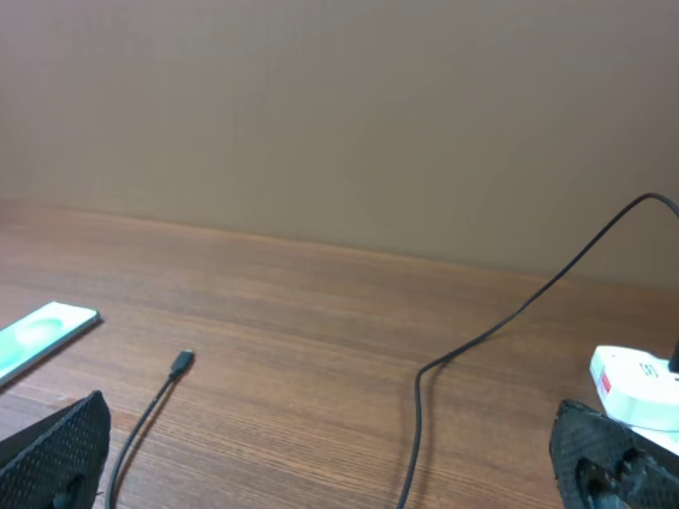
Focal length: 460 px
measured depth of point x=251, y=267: 59.6 centimeters
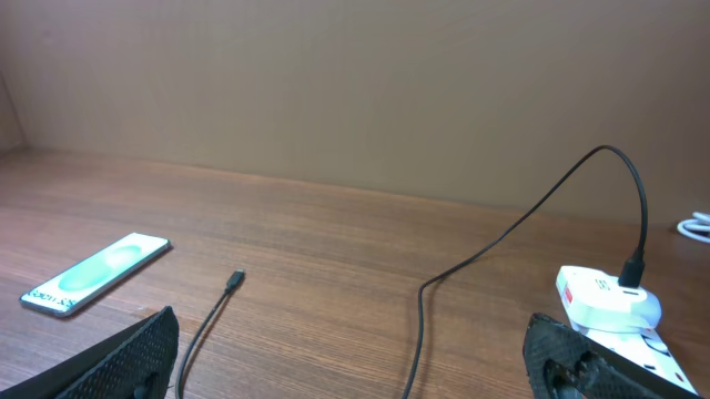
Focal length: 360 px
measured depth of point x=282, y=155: 68.9 centimeters
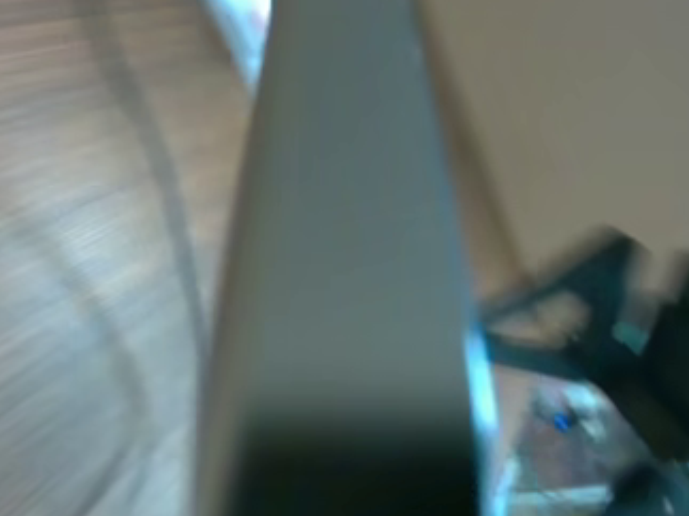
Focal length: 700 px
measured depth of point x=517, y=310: 26.0 centimeters
